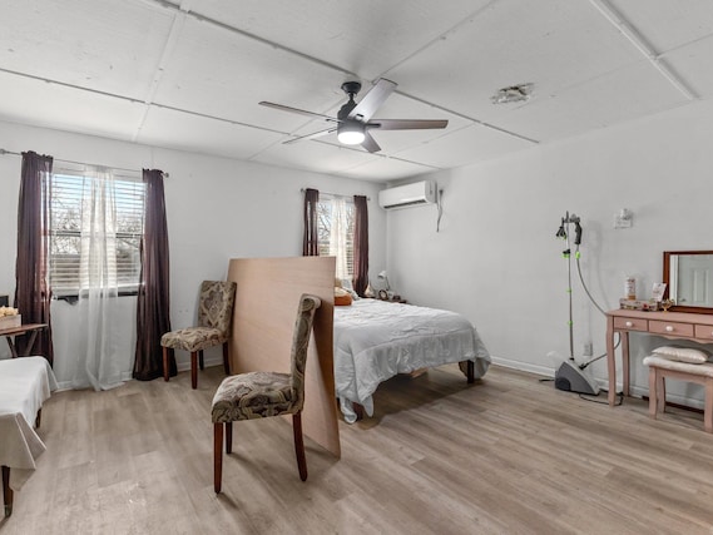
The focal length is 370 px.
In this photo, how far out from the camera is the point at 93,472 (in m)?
2.23

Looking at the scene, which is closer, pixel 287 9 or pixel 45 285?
pixel 287 9

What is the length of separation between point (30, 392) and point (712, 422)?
15.1ft

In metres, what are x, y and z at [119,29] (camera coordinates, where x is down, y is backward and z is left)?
(-1.30, -2.02, 1.30)

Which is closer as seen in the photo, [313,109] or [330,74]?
[330,74]

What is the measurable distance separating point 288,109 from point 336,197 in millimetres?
3181

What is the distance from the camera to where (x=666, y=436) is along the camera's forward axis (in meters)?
2.74

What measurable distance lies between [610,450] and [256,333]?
2878mm

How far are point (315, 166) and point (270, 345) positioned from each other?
2.69m

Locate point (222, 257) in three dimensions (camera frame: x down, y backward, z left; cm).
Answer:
(-12, -457, 165)

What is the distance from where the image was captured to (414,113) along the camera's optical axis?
3.21 m

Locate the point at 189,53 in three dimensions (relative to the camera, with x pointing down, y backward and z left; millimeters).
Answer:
(-1310, -2265, 1020)

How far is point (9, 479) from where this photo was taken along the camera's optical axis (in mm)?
1836

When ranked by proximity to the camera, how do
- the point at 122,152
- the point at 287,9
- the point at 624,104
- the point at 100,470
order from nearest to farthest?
the point at 287,9, the point at 100,470, the point at 624,104, the point at 122,152

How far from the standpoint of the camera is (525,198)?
4.38 m

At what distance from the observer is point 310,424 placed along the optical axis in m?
2.67

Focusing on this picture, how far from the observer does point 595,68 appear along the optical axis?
252cm

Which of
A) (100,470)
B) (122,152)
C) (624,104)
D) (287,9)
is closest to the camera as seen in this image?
(287,9)

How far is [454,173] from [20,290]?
4978 mm

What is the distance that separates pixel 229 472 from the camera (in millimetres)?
2251

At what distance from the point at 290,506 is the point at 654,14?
10.5 feet

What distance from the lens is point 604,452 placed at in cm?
251

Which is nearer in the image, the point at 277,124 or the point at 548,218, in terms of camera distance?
the point at 277,124
